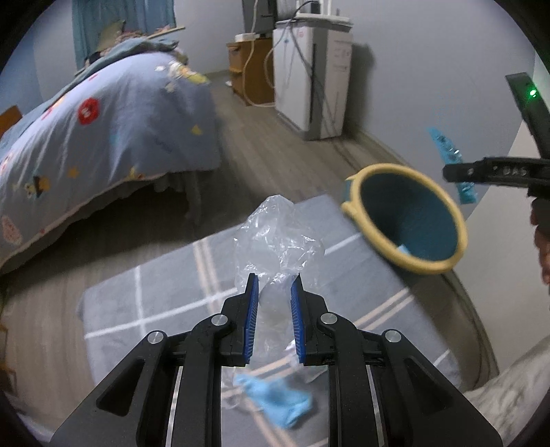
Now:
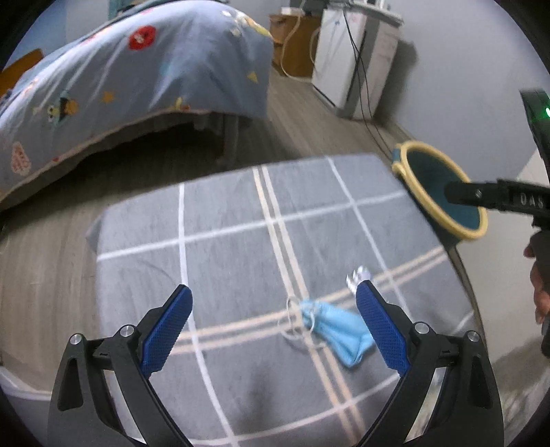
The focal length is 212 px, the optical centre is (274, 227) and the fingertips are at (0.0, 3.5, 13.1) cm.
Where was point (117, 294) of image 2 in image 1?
[102, 366]
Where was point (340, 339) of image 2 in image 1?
[268, 409]
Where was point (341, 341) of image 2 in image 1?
[269, 411]
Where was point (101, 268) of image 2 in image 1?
[89, 345]
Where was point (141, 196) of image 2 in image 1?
[109, 280]
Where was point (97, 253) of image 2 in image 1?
[84, 331]
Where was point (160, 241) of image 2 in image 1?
[126, 322]
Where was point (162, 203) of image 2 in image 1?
[124, 287]
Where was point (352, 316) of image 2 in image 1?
[280, 390]
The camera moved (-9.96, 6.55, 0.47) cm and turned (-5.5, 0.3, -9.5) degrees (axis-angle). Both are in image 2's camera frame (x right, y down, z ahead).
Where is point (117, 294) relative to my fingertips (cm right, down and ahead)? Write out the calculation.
Match in image 1: (102, 366)
Lens distortion: too large to triangulate
Depth ~ 19.9 cm
Right of the camera ~ -19.7 cm
Down from the camera ~ 8.4 cm
From the fingertips = (right, down, depth) - fingertips = (-19.7, 8.4, 19.9) - (0.0, 3.5, 13.1) = (-19.7, 4.9, 6.8) cm
Between the fingers? no
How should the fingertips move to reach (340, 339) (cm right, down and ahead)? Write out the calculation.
Match in image 1: (268, 409)
Lens distortion: too large to triangulate
Depth ~ 17.5 cm
Right of the camera ~ 6.3 cm
Down from the camera ~ 10.8 cm
From the fingertips = (right, down, depth) - fingertips = (6.3, 10.8, 17.5) - (0.0, 3.5, 13.1) = (6.3, 7.3, 4.4) cm
Between the fingers? no
